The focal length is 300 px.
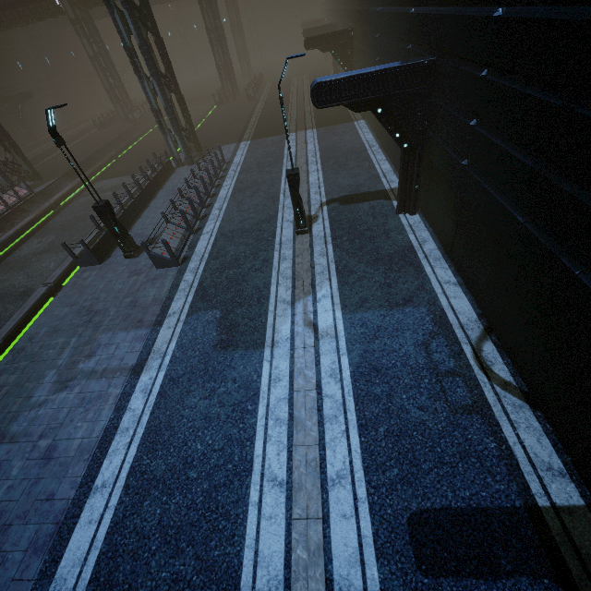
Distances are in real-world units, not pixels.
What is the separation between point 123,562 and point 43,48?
6170 centimetres

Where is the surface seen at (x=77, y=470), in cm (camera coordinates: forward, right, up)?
(667, -493, -395)

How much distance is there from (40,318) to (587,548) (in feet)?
51.4

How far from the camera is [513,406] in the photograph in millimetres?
6113

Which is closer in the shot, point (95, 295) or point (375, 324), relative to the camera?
point (375, 324)

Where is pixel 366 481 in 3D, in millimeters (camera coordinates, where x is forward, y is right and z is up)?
(5605, 1340, -3530)

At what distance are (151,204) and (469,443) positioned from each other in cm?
1800

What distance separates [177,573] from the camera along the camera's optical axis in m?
5.10

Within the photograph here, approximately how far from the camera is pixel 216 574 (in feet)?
16.4

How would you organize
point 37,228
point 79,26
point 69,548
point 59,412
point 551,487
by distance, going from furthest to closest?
1. point 79,26
2. point 37,228
3. point 59,412
4. point 69,548
5. point 551,487

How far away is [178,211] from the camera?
1402 cm

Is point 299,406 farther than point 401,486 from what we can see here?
Yes

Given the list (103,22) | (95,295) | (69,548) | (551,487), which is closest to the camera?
(551,487)

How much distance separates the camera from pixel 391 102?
9.08 meters

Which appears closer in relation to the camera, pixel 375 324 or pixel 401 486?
pixel 401 486

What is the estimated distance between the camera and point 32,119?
38.4 metres

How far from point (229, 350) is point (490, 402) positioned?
642 centimetres

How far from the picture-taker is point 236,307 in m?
9.61

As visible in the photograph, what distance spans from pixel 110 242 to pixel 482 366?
15310 millimetres

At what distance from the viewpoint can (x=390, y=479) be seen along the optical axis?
5.56 m

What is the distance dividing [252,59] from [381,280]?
241 ft

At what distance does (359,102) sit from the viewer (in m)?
9.26

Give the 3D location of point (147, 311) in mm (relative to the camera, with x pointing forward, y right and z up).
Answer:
(10219, -5125, -559)
